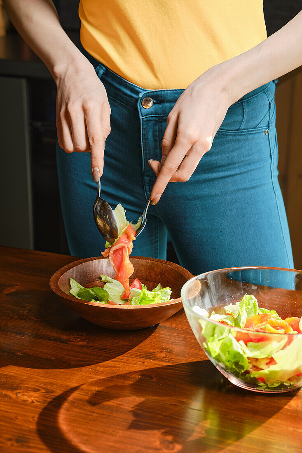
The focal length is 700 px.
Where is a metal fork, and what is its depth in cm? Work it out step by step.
Pixel: (140, 220)
Endpoints: (135, 236), (150, 198)
Size in pixels = √((150 − 135)² + (236 − 198)²) = 41 px
True size ≈ 6.7 cm
Distance = focal length × true size / size in pixels = 700 × 6.7 / 41 = 114.4 cm
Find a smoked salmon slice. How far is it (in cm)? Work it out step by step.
Pixel: (122, 257)
Endpoints: (125, 296), (129, 225)
Size in pixels = √((129 − 125)² + (296 − 225)²) = 71 px
True size ≈ 10.9 cm
Distance = focal length × true size / size in pixels = 700 × 10.9 / 71 = 107.5 cm
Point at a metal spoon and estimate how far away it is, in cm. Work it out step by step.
Pixel: (104, 218)
Endpoints: (97, 181), (112, 243)
Size in pixels = √((112 − 97)² + (243 − 181)²) = 64 px
True size ≈ 10.0 cm
Distance = focal length × true size / size in pixels = 700 × 10.0 / 64 = 109.4 cm
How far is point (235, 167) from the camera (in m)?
1.242
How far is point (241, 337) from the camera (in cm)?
81.2
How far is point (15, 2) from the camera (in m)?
1.277
